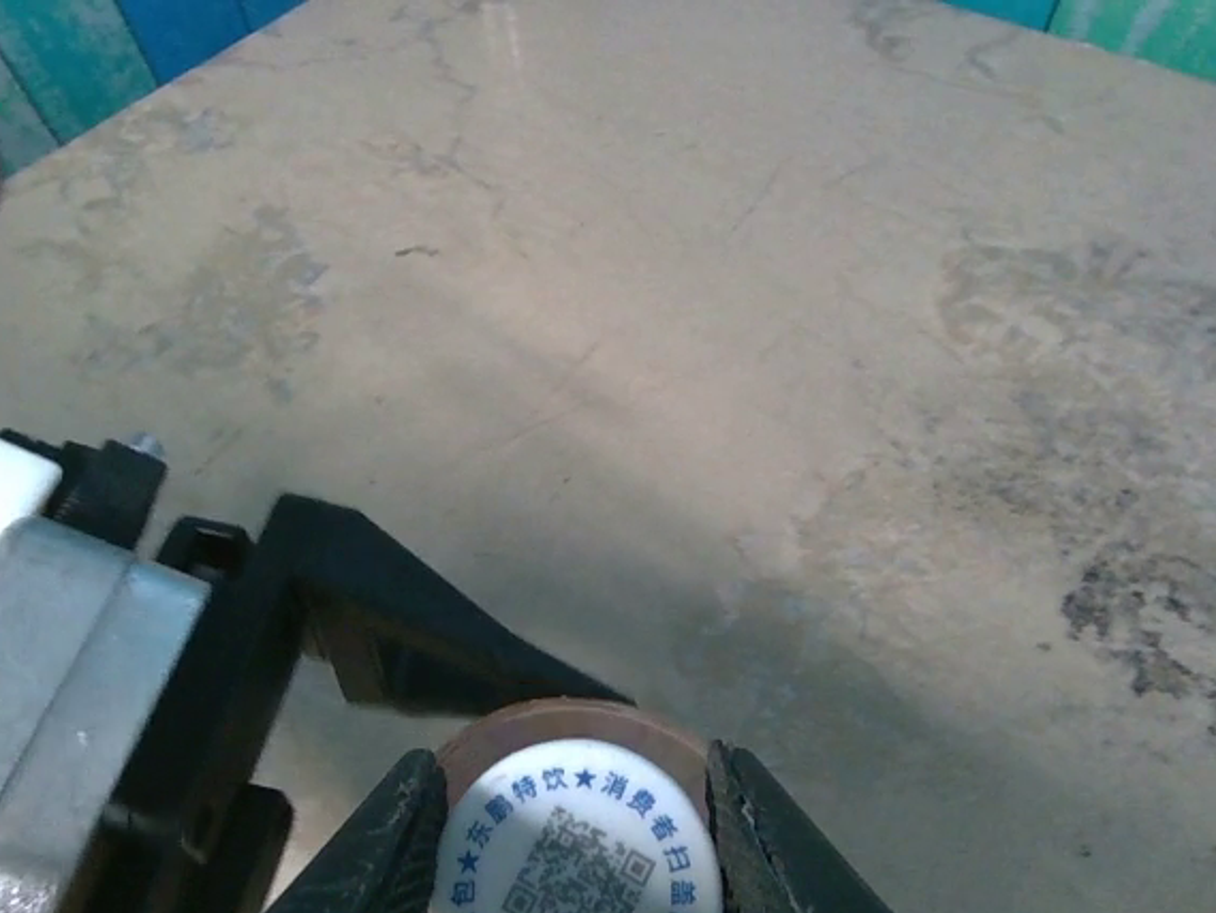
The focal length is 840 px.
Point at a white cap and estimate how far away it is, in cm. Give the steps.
Pixel: (578, 892)
Endpoints: (437, 883), (719, 883)
Span in pixels = 719 - 437 = 282 px
True span ≈ 2.7 cm
Distance from the camera = focal length × true span / span in pixels = 840 × 2.7 / 282 = 8.0 cm
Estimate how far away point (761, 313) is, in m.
0.372
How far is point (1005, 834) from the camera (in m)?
0.249
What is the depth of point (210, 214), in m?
0.453
